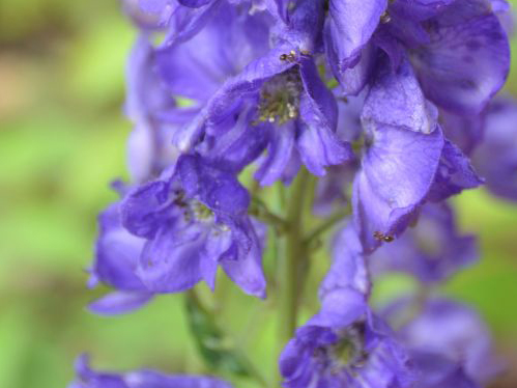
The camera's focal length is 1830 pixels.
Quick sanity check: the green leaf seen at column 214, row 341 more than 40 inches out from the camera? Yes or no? no
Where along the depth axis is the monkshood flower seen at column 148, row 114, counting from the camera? ~15.3 inches
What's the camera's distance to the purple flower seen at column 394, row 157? ~12.7 inches
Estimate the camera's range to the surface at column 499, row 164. ~15.7 inches
